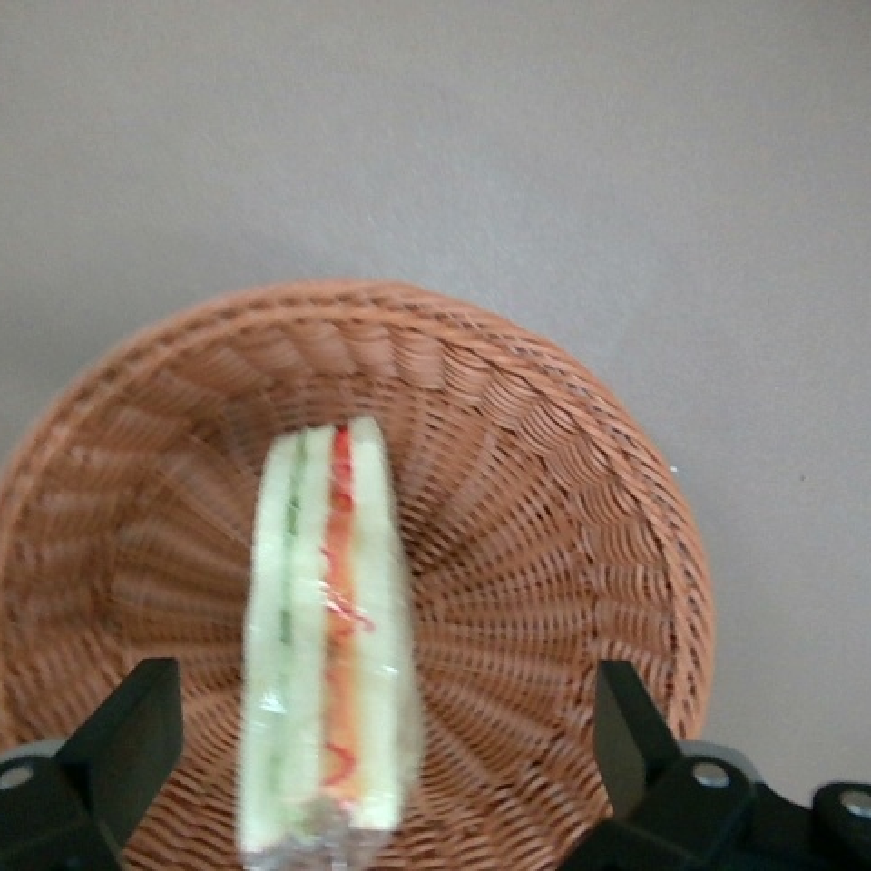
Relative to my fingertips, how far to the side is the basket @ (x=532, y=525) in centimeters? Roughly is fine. right by 5 cm
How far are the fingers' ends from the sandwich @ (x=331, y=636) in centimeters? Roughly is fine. around 7 cm
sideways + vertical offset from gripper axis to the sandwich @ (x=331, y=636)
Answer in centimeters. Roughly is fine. left by 3 cm and down by 2 cm
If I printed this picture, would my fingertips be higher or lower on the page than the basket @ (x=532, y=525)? lower
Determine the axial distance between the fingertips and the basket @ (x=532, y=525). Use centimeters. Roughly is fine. around 15 cm
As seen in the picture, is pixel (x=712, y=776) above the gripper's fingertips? no
